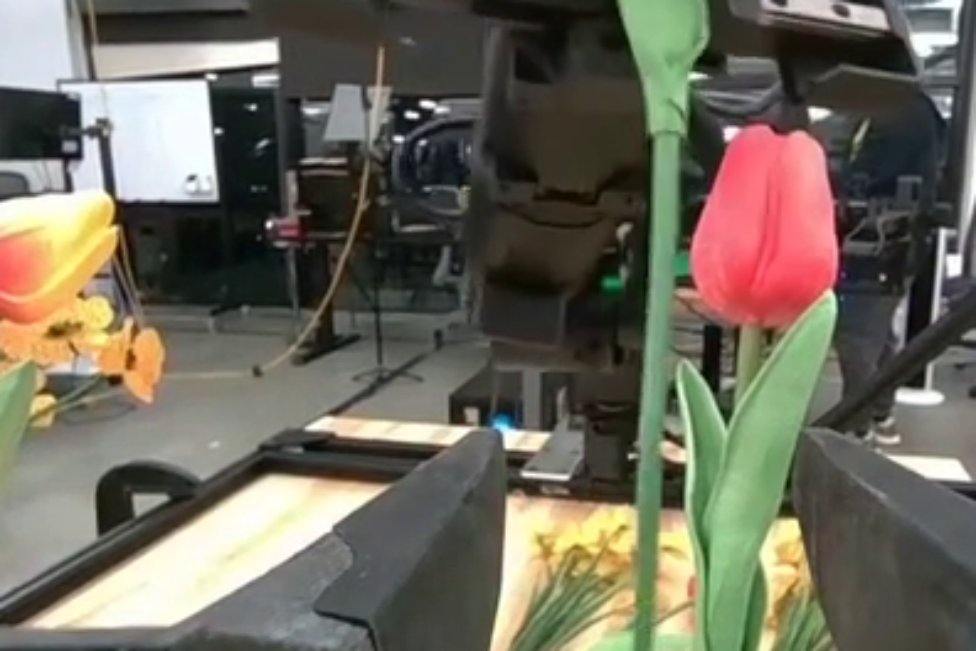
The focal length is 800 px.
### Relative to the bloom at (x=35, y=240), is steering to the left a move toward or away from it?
Toward.

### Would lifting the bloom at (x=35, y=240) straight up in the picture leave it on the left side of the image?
Yes.

